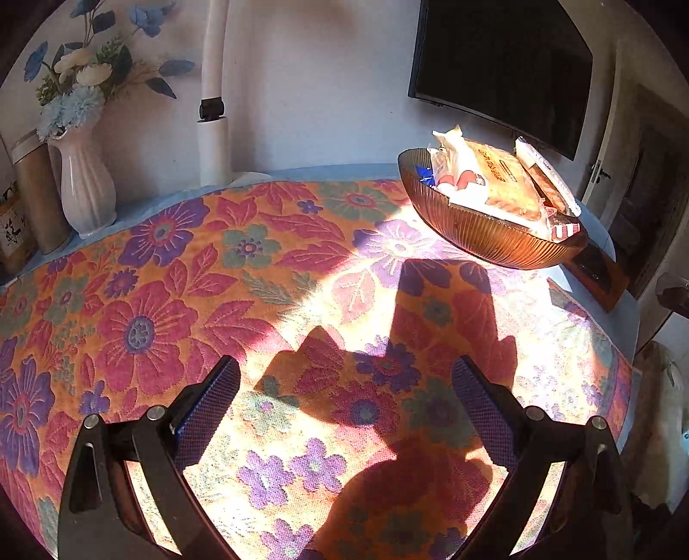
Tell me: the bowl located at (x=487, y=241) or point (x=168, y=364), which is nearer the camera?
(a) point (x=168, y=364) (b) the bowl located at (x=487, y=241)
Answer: (a)
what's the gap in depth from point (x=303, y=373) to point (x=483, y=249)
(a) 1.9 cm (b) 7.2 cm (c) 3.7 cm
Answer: (b)
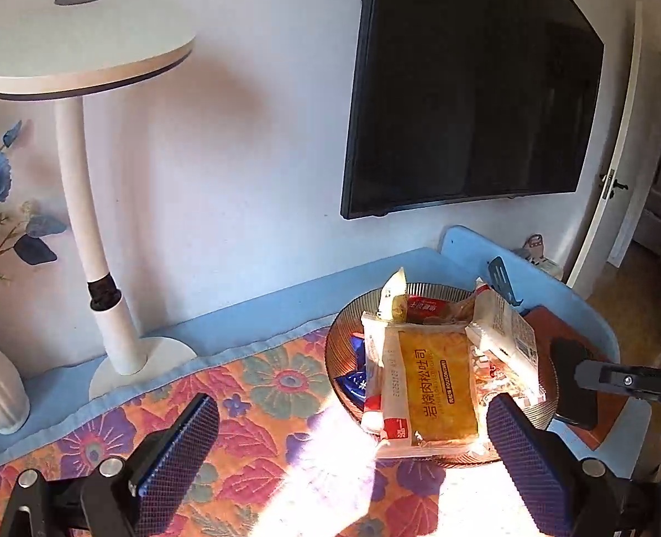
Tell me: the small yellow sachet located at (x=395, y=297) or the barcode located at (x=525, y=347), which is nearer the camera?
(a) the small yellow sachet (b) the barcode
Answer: (b)
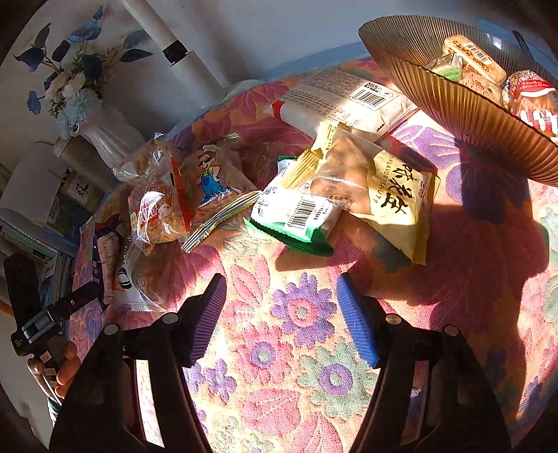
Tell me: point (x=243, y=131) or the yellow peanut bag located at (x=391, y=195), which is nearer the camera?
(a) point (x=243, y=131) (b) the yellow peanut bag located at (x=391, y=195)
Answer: (b)
